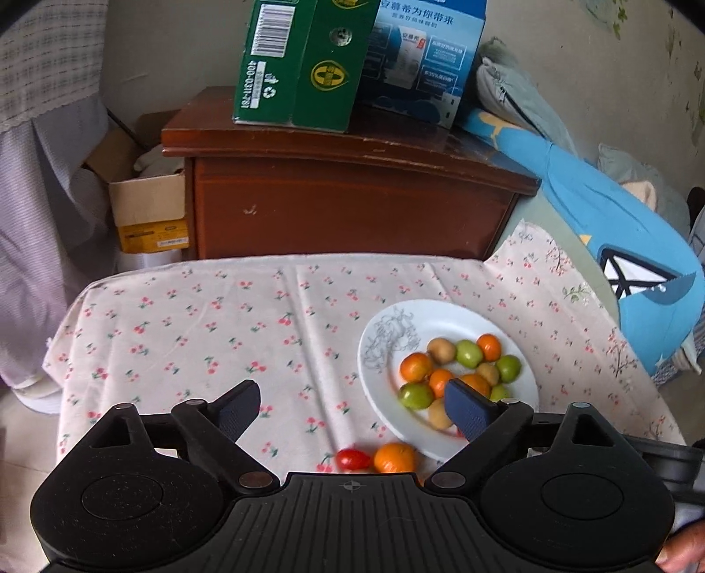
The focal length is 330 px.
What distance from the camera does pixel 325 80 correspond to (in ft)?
0.847

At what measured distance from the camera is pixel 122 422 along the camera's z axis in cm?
7.4

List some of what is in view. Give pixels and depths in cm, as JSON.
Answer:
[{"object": "boxes", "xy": [303, 62], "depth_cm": 24.1}]

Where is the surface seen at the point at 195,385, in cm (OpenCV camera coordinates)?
(-13.8, 7.1, 26.0)

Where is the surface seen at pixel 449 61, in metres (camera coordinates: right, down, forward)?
(0.167, -0.425, 0.440)

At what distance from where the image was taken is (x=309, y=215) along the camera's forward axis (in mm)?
377

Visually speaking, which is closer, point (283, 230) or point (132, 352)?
point (132, 352)

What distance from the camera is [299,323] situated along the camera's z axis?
0.341 m

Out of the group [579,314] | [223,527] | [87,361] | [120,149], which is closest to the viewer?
[223,527]

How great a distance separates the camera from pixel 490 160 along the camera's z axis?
0.397 metres

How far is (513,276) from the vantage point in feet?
1.546

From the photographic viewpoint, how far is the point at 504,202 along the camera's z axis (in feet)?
1.470

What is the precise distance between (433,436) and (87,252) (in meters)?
0.544

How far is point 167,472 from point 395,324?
310 mm

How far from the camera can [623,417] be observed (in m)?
0.300

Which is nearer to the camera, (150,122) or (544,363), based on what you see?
(544,363)

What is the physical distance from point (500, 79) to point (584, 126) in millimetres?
675

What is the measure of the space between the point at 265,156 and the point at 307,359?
20.5 centimetres
